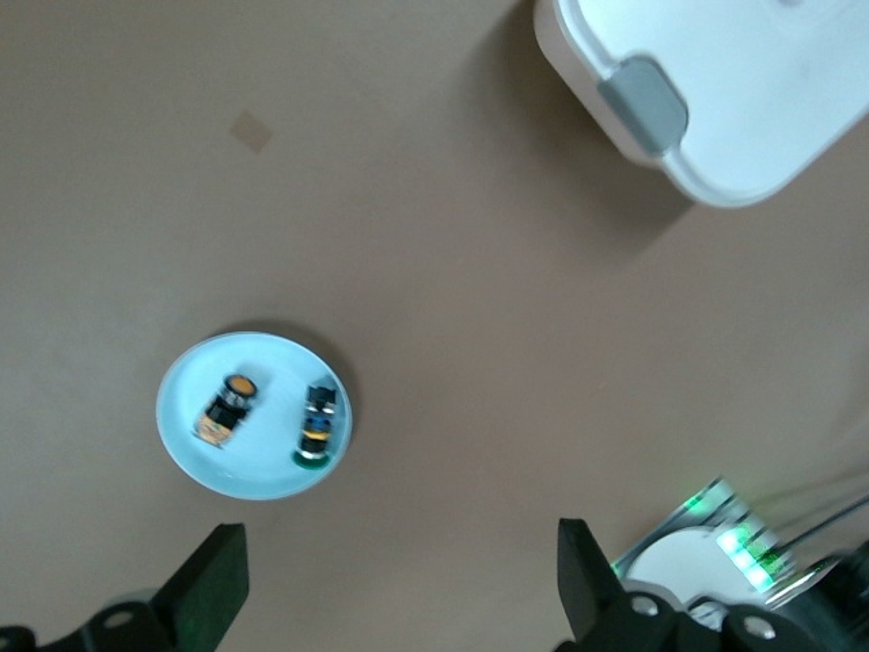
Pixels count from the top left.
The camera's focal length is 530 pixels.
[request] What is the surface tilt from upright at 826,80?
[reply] 86°.
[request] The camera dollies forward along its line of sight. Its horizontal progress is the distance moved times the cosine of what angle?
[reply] 71°.
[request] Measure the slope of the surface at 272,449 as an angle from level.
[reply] 2°.
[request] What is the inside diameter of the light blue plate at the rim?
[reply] 18 cm.
